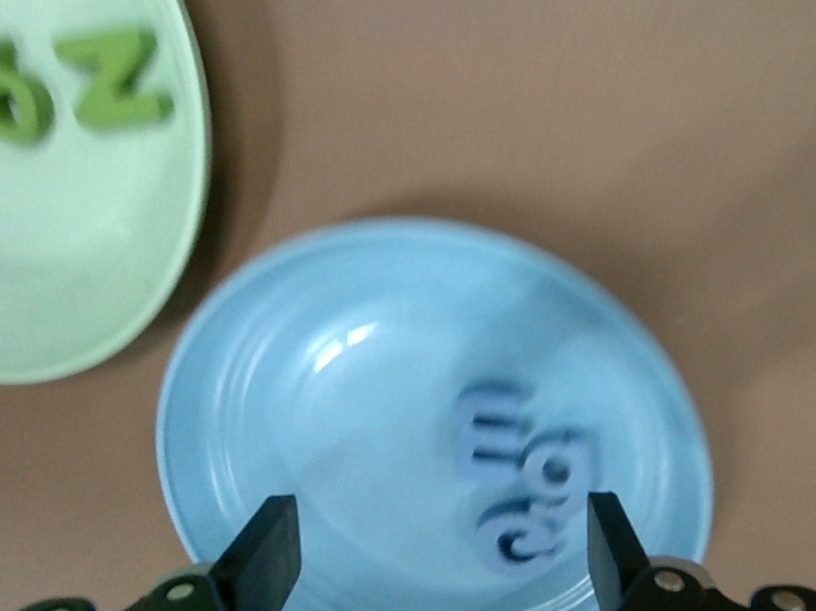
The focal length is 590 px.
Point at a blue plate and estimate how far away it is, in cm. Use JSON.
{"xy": [426, 378], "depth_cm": 21.1}
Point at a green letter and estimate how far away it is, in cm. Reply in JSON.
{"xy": [117, 55], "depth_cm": 19.1}
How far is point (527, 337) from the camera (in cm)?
19.9
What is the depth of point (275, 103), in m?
0.196
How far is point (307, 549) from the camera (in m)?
0.235
